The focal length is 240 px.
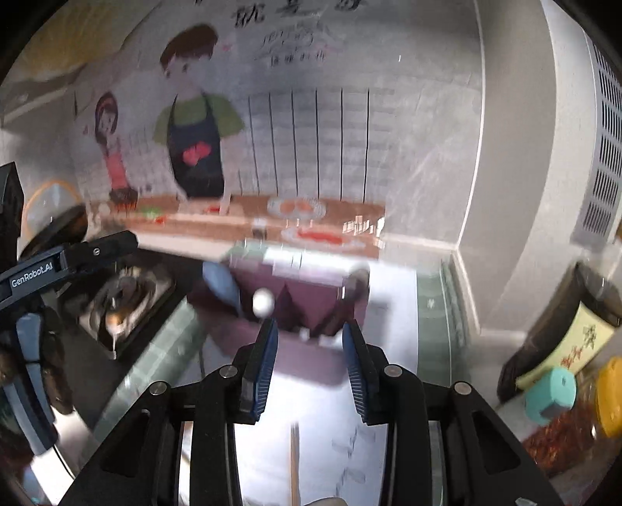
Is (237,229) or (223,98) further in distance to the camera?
(237,229)

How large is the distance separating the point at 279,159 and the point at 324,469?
464 millimetres

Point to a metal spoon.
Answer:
(358,278)

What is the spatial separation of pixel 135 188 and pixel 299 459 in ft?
2.510

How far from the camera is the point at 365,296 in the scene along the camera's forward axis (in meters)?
0.240

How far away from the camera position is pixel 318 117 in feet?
1.094

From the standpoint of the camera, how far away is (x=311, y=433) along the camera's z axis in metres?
0.218

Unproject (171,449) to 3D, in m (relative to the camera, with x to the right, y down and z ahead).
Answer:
(-0.039, 0.052, 0.044)

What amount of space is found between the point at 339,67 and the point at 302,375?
1.415 ft

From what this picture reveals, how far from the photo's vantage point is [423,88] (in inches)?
10.00

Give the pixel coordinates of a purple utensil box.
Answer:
(311, 284)

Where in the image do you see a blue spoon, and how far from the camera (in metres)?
(222, 286), 0.267 metres

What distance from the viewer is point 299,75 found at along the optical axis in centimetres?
29.4

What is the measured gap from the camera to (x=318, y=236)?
1.513 feet

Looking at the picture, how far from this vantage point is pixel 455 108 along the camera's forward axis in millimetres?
254

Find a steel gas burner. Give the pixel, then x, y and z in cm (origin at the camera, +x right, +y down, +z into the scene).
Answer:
[121, 300], at (-35.8, 6.7, 34.6)

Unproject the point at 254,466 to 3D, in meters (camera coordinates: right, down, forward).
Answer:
(-0.059, 0.216, 0.184)

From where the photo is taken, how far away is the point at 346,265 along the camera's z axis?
448mm

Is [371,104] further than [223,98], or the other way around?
[223,98]

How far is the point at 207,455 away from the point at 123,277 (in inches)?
20.32

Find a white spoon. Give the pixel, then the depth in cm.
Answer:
[262, 302], 23.0 cm
